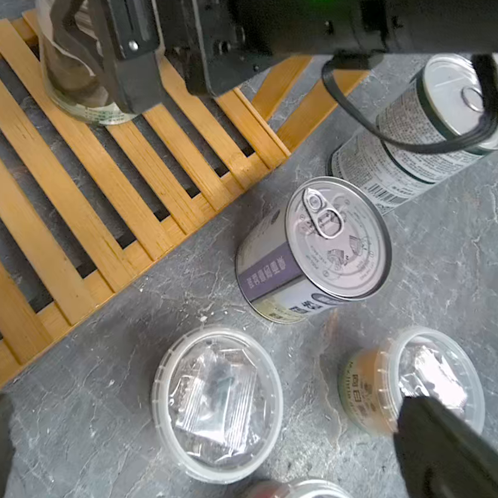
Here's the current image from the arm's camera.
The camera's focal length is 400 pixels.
- how far away is the white-lidded jar at pixel (x=216, y=392) from the camera in this shot
1: 8 inches
2: 12 inches
- 1
- Grasp planning: width of the white-lidded jar at pixel (x=216, y=392)?
1: 1 inch
2: 3 inches
- 2
